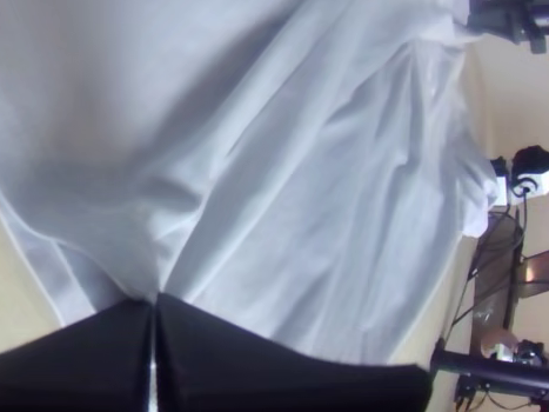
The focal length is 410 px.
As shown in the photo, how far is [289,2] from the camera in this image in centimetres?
21.5

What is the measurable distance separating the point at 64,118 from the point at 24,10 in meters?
0.043

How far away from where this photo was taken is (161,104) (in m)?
0.154

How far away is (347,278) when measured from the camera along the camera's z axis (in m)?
0.268

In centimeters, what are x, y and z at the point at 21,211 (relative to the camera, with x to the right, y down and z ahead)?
(-8.0, 0.2, 11.2)

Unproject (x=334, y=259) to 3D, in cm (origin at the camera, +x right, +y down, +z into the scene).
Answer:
(3.9, 3.3, 25.3)

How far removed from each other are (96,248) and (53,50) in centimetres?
7.2

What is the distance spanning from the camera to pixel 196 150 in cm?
16.4

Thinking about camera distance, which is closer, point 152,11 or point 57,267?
point 57,267

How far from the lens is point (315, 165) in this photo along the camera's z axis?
235 millimetres

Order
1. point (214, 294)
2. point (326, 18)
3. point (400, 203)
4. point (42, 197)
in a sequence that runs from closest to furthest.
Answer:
point (42, 197), point (214, 294), point (326, 18), point (400, 203)

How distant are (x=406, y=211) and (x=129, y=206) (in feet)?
0.837

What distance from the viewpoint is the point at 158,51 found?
15.3cm

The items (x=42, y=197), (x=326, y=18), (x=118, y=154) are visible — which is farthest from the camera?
(x=326, y=18)

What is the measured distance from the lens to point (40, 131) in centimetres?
11.7

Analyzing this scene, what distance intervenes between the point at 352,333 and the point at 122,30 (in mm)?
241

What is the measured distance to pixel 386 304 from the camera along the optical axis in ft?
1.045

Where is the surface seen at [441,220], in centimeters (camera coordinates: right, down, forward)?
(17.7, 1.5, 40.0)

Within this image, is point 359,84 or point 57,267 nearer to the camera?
point 57,267

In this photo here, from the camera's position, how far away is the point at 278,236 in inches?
8.38

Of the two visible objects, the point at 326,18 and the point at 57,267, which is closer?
the point at 57,267

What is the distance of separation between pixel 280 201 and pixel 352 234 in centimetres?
7.9

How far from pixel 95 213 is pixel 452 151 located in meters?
0.452
